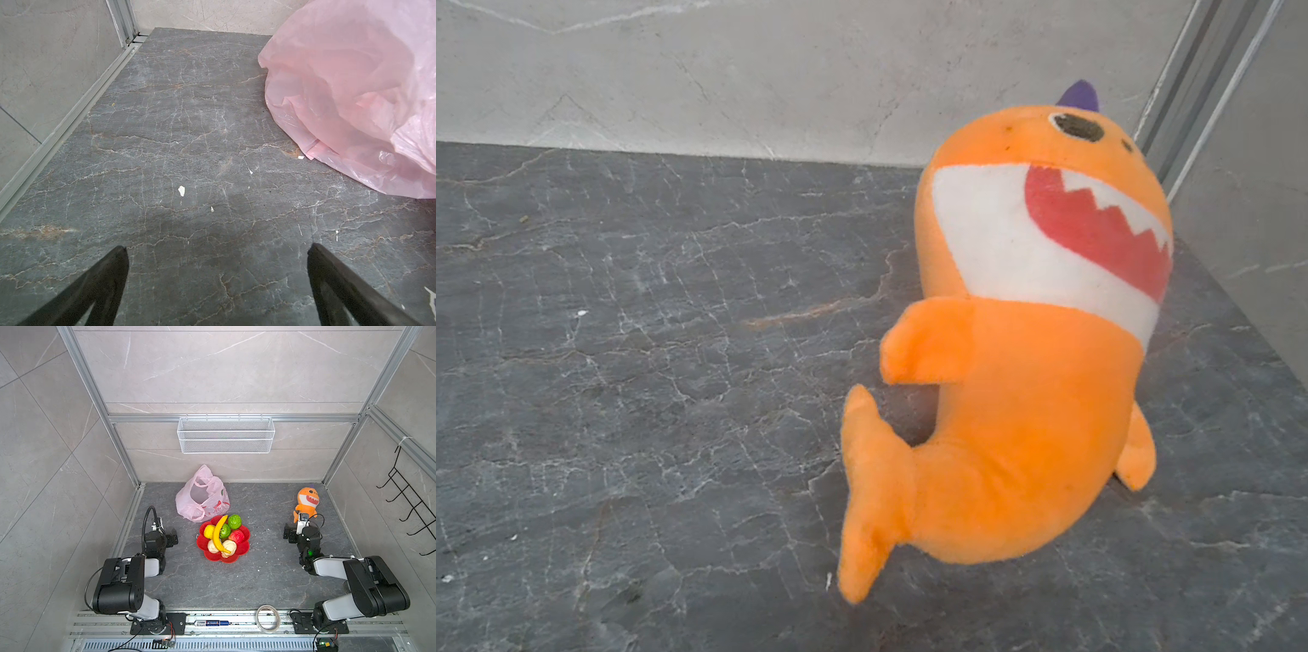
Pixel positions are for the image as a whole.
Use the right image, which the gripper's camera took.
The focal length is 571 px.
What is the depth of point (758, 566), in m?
0.207
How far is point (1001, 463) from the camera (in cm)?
18.3
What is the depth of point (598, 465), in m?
0.229
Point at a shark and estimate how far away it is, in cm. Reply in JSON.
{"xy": [1018, 379], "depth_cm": 20.2}
